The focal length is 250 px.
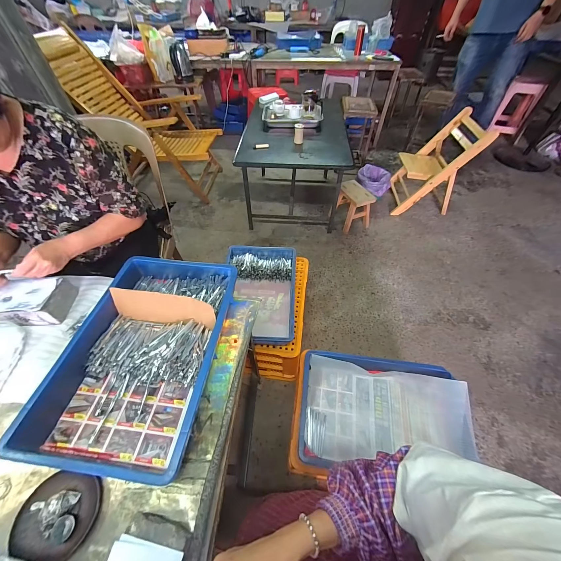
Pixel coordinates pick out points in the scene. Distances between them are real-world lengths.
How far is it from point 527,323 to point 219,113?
2677 mm

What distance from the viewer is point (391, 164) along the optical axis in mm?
1996

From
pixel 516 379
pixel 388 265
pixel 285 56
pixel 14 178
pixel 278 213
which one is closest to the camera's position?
pixel 14 178

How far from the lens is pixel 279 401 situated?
0.976 metres

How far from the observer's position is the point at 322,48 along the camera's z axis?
2029 mm

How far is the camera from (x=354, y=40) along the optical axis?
1.876 meters

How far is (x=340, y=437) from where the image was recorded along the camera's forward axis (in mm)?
677

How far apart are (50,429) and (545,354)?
65.37 inches

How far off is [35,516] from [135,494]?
0.139 metres

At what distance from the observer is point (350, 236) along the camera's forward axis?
1529mm

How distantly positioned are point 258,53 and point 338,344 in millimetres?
2125

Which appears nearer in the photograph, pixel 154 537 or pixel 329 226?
pixel 154 537

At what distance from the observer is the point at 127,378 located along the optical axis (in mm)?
505

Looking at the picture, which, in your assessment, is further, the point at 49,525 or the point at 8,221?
the point at 8,221

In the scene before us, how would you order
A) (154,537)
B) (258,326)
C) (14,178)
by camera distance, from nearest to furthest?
(154,537)
(14,178)
(258,326)

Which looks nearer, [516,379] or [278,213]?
[516,379]

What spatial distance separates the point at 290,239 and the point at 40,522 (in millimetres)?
1360

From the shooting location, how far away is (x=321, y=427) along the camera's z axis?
2.268 feet

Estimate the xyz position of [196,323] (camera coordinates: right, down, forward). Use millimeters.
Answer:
(-190, 99, 561)

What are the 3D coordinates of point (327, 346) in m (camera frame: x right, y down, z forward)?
(0.209, 0.293, 1.105)

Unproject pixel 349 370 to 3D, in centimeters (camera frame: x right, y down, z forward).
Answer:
(22.0, 28.7, 78.4)

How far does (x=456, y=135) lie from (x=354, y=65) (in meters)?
0.908

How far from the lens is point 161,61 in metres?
1.697
